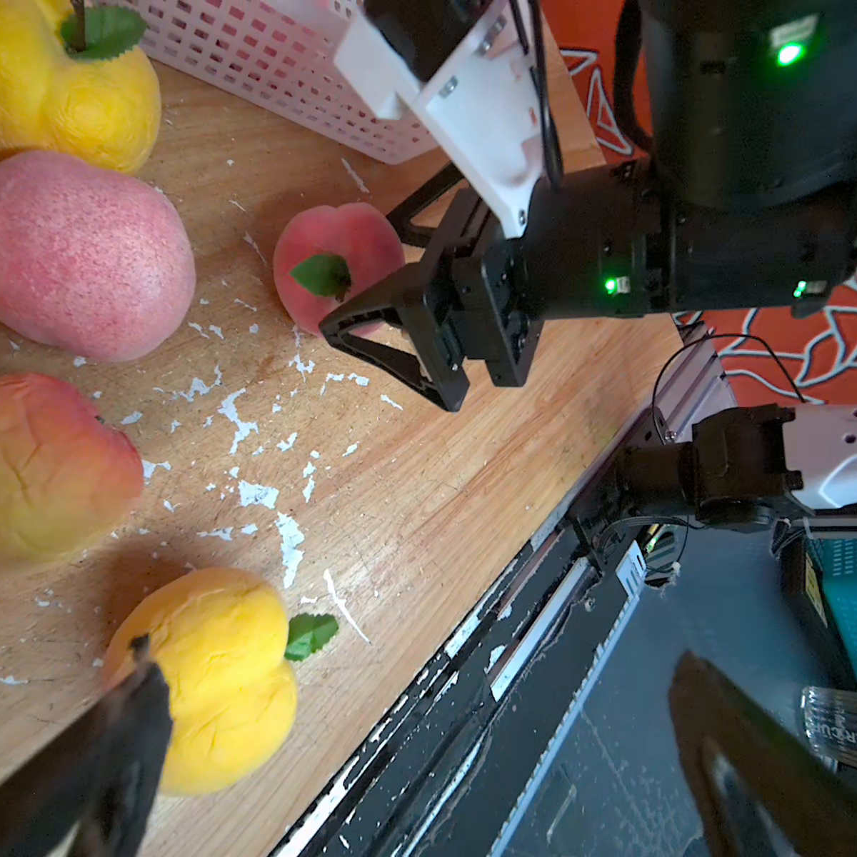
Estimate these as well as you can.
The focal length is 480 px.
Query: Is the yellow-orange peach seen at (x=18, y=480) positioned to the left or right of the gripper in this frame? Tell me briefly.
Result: I'm going with left.
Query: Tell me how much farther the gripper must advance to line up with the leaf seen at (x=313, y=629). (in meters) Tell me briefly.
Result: It's 0.092 m.
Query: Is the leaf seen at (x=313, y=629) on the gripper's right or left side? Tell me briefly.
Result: Confirmed: left.
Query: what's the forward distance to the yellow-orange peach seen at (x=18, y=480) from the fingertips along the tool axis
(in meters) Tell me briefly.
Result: Estimated 0.069 m.
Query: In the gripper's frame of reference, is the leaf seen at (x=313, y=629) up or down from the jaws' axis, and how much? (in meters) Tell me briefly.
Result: The gripper should go 0.092 m down.
